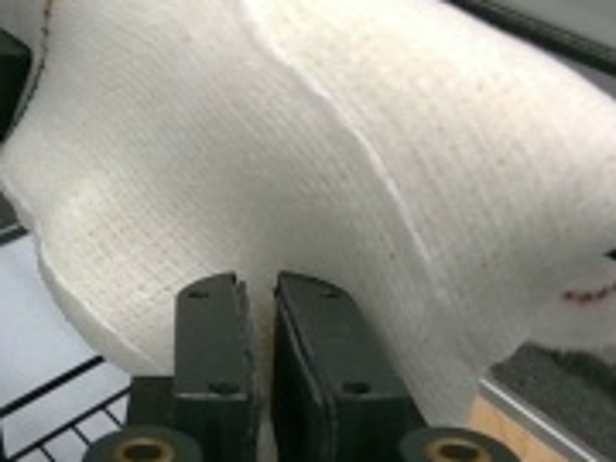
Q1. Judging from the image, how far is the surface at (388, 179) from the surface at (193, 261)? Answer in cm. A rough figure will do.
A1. About 3cm, straight-line.

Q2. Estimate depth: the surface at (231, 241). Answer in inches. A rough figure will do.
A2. It's roughly 4in from the lens.

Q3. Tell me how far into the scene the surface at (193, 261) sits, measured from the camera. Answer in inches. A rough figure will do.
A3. The camera is 5in from the surface at (193, 261).

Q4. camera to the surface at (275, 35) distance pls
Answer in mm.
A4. Approximately 115mm.

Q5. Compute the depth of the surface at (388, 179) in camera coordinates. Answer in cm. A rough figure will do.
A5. Its depth is about 10cm.

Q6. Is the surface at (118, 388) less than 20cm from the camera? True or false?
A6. false

